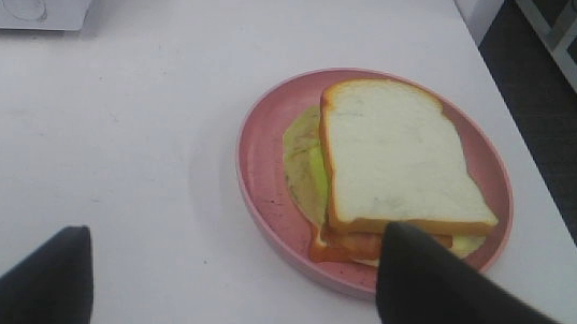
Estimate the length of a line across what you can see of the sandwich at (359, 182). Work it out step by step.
Physical size: about 12.9 cm
Edges: (295, 203), (462, 150)
Apparent size = sqrt((462 - 295)^2 + (203 - 150)^2) = 175 px
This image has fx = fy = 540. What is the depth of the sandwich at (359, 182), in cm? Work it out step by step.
Depth = focal length * physical size / apparent size = 540 * 12.9 / 175 = 39.8 cm
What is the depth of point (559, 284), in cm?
39.4
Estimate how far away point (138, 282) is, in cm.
37.0
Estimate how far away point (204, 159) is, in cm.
44.2
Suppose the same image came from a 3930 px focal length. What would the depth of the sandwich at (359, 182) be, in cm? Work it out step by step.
Depth = focal length * physical size / apparent size = 3930 * 12.9 / 175 = 289.7 cm
